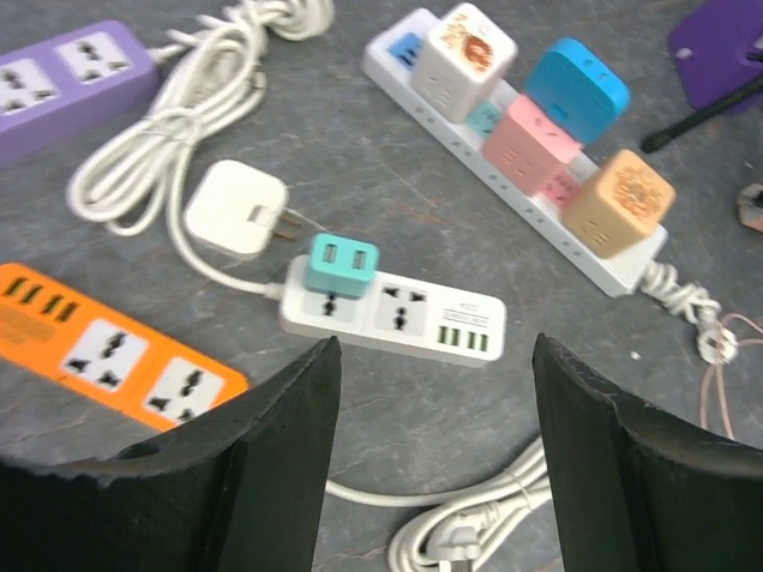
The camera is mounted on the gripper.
Please say distance from gripper finger tip until the pink block-shaped plastic charger plug at x=530, y=149.
(A) 50 millimeters
(B) 88 millimeters
(C) 273 millimeters
(D) 155 millimeters
Answer:
(C) 273 millimeters
Quick sanity check: is the orange power strip at x=24, y=317 closer than 690 millimeters to the end effector tips?
(A) No
(B) Yes
Answer:
(B) Yes
The small white power strip at x=420, y=319 vs. the long white power strip at x=614, y=272 — which is nearer the gripper?
(A) the long white power strip
(B) the small white power strip
Answer:
(B) the small white power strip
How far are the fingers' ends from the purple power strip at x=24, y=98?
(A) 165 millimeters
(B) 744 millimeters
(C) 350 millimeters
Answer:
(C) 350 millimeters
